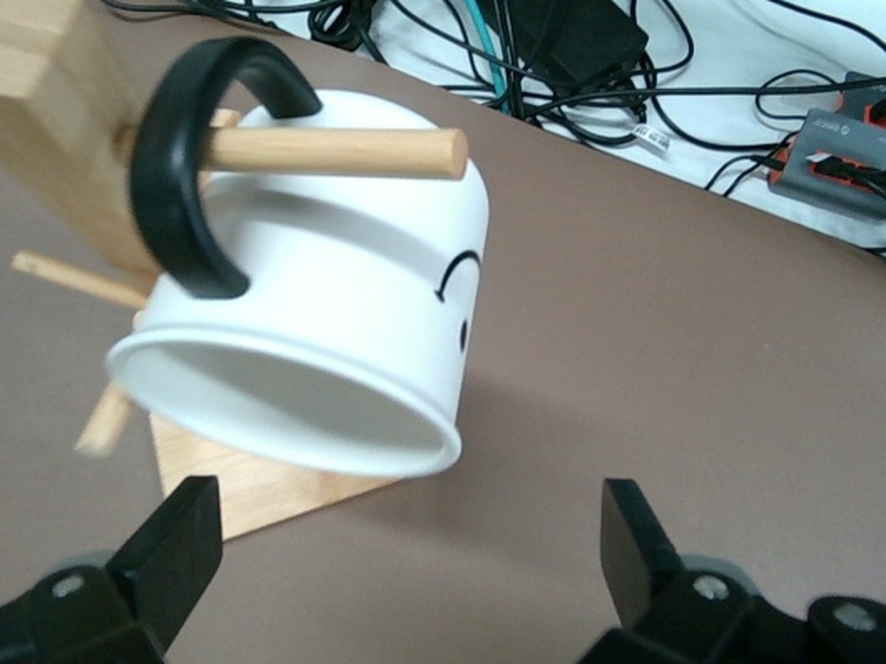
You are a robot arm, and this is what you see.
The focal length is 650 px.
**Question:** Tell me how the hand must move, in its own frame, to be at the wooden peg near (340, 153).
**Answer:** left: 1.1cm, up: 8.8cm and back: 3.3cm

